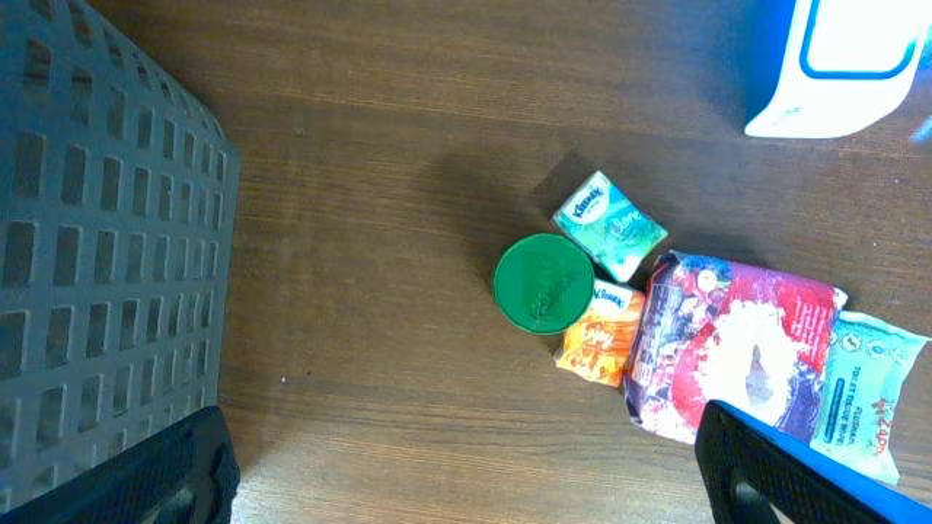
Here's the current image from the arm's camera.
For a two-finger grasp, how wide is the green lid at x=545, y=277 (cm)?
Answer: approximately 6.5 cm
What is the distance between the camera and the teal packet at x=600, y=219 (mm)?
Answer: approximately 360 mm
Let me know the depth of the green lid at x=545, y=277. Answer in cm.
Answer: approximately 31.0 cm
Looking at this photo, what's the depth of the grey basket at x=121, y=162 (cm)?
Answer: approximately 25.0 cm
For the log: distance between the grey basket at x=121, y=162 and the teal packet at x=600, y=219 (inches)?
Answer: approximately 12.1 in
